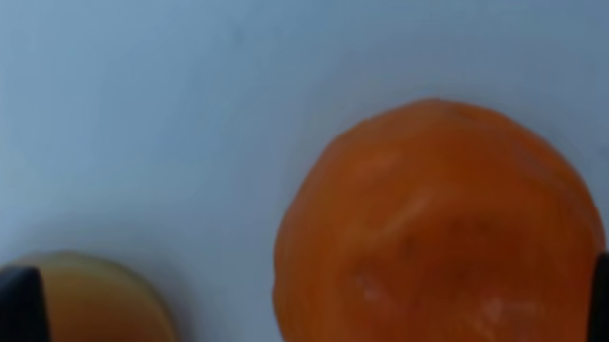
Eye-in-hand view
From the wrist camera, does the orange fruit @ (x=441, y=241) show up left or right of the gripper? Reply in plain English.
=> The lateral correction needed for the orange fruit @ (x=441, y=241) is to the right.
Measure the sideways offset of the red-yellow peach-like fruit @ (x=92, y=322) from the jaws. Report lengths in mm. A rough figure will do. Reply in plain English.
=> I need to move sideways to line up with the red-yellow peach-like fruit @ (x=92, y=322), and the move is 51 millimeters left.
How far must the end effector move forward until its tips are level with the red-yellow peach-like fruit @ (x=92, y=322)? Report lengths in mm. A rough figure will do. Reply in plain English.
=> Ignoring sideways offset, the red-yellow peach-like fruit @ (x=92, y=322) is ahead of the fingertips along the tool axis by 31 millimeters.
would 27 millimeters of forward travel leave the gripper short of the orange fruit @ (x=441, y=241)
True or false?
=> false
